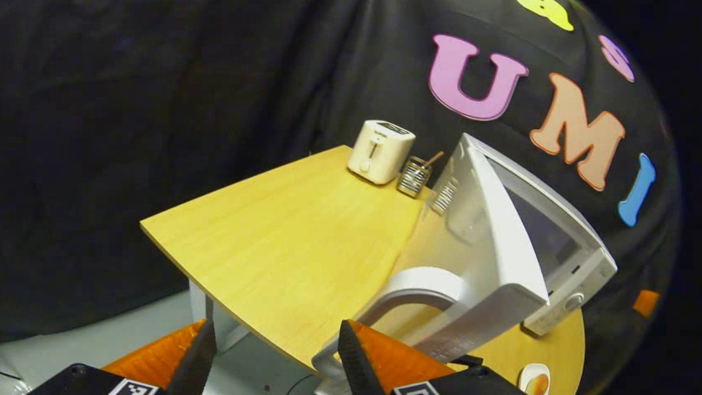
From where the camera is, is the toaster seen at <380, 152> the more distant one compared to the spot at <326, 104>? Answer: No
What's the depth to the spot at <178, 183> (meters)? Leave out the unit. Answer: 0.539
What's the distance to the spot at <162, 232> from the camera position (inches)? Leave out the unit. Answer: 11.6
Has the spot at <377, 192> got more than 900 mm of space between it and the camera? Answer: No
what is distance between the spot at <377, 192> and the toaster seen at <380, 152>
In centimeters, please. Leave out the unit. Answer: 11.4
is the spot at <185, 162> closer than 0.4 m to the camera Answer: No
